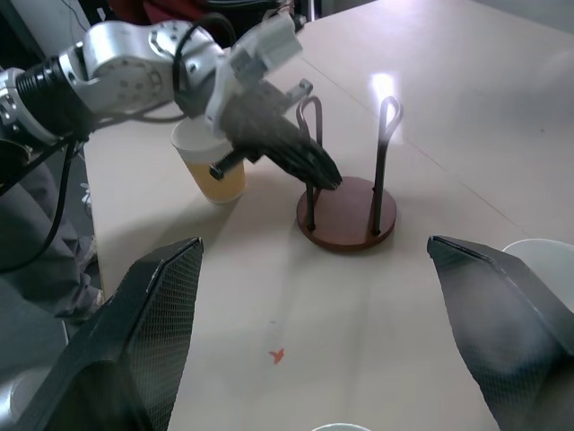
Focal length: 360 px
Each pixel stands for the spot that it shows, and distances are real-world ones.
Quick check: how far is the spot at pixel [136, 221] from the spot at pixel [282, 283]?
=> 19.9 cm.
Please tell me the depth of the spot at pixel [298, 140] as seen from the camera.
=> 30.1 cm.
how far apart the spot at pixel [298, 140] and the spot at pixel [73, 61]
=> 19.3 cm.
Checking: how far is the spot at pixel [73, 61] from my camera right now?
=> 28.1 cm.
Give an estimate of the distance between the spot at pixel [69, 75] and the spot at pixel [279, 321].
=> 26.8 cm.
Can you tell how far the spot at pixel [136, 221] is from the camera?
=> 41.8 cm.
Estimate the camera's range to the spot at pixel [279, 321].
=> 31.4 cm.
